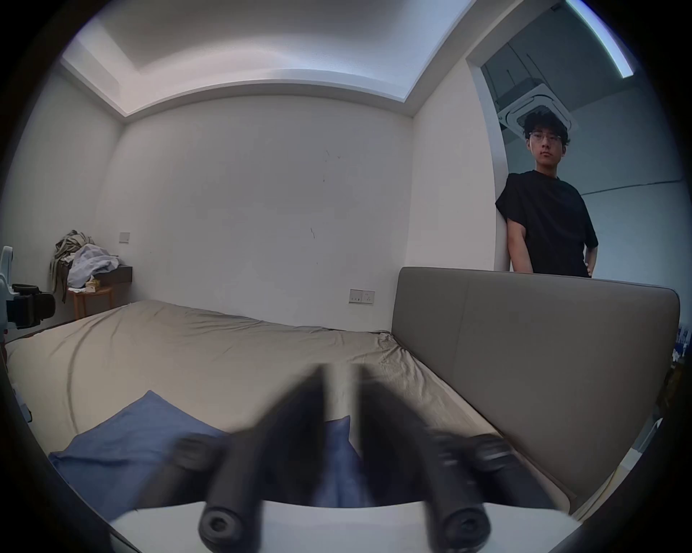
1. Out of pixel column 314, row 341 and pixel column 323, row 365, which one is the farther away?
Depth comparison of pixel column 314, row 341 and pixel column 323, row 365: the farther is pixel column 314, row 341.
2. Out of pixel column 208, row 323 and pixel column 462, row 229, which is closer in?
Between pixel column 208, row 323 and pixel column 462, row 229, the lens is nearest to pixel column 462, row 229.
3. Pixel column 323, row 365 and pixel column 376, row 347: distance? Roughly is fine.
Straight-line distance, pixel column 323, row 365 to pixel column 376, row 347: 41 cm.
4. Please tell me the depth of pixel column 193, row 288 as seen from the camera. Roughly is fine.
By my estimate, pixel column 193, row 288 is 126 cm from the camera.
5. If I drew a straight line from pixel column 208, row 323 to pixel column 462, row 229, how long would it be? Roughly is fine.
The Euclidean distance from pixel column 208, row 323 to pixel column 462, row 229 measures 152 cm.
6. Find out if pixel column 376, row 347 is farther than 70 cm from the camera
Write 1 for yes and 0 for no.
1
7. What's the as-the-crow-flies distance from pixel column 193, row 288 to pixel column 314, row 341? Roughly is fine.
The segment joining pixel column 193, row 288 and pixel column 314, row 341 has a length of 101 cm.
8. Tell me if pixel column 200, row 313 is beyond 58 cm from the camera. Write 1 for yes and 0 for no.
1
